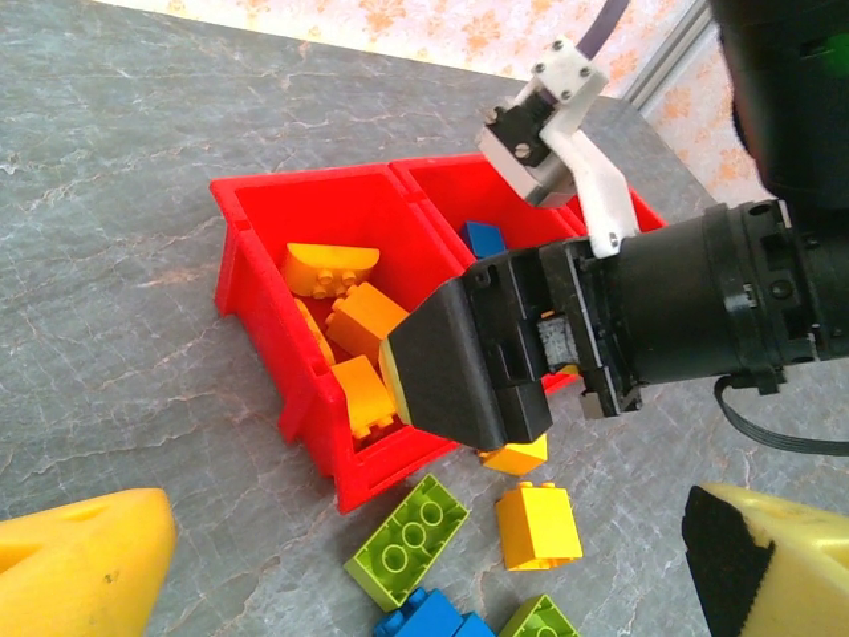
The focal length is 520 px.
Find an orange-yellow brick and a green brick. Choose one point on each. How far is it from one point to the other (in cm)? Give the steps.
Orange-yellow brick: pixel (540, 540), depth ≈ 28.3 cm
Green brick: pixel (393, 560), depth ≈ 26.1 cm
Difference across the image ≈ 7.9 cm
Depth difference = 28.3 - 26.1 = 2.2 cm
Distance = sqrt(difference across the image^2 + depth difference^2) = sqrt(7.9^2 + 2.2^2) = 8.2 cm
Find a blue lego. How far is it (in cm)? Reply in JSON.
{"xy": [484, 239], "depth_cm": 41.1}
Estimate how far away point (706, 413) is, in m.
0.453
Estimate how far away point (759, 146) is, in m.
0.133
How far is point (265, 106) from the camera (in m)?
0.457
